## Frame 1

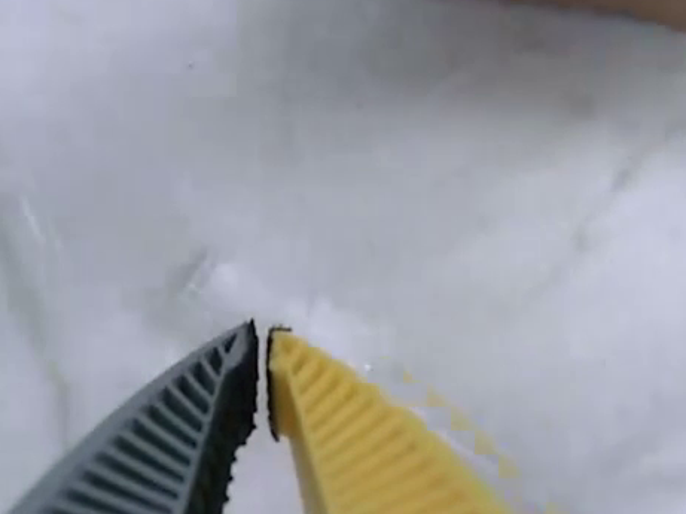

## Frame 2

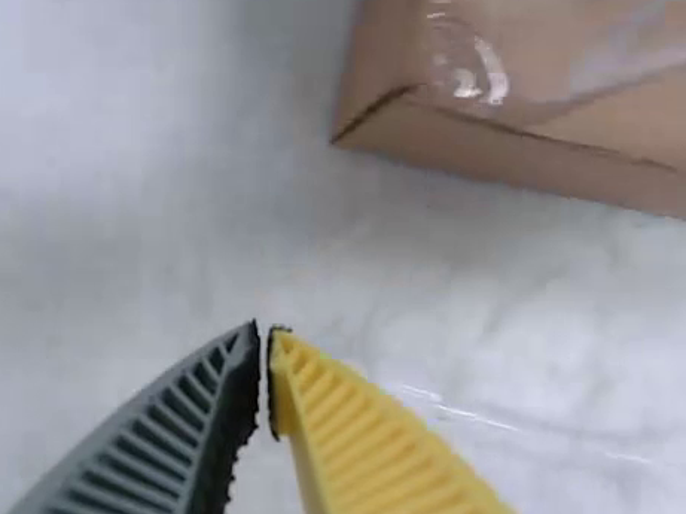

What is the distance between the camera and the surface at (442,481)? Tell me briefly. The depth of the surface at (442,481) is 8.9 cm.
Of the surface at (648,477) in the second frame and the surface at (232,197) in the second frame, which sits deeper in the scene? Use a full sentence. Between the surface at (232,197) in the second frame and the surface at (648,477) in the second frame, the one that lies farther from the camera is the surface at (648,477) in the second frame.
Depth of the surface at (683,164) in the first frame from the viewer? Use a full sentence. The surface at (683,164) in the first frame appears at a camera distance of 17.6 cm.
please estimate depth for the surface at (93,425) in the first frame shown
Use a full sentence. The camera depth at the surface at (93,425) in the first frame shown is 15.2 cm.
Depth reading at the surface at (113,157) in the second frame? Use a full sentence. Seen from the camera, the surface at (113,157) in the second frame lies at a depth of 15.9 cm.
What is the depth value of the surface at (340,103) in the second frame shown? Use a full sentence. The distance between the lens and the surface at (340,103) in the second frame shown is 17.4 cm.
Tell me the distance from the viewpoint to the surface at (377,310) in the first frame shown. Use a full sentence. From the lens, the surface at (377,310) in the first frame shown is about 16.3 cm away.
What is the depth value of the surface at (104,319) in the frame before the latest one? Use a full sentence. The surface at (104,319) in the frame before the latest one lies at roughly 15.2 cm from the camera.
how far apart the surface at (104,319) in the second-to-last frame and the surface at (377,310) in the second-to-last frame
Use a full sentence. The estimated distance from the surface at (377,310) in the second-to-last frame to the surface at (104,319) in the second-to-last frame is 6.4 cm.
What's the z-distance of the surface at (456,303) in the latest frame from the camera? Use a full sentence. The surface at (456,303) in the latest frame appears at a camera distance of 18.1 cm.
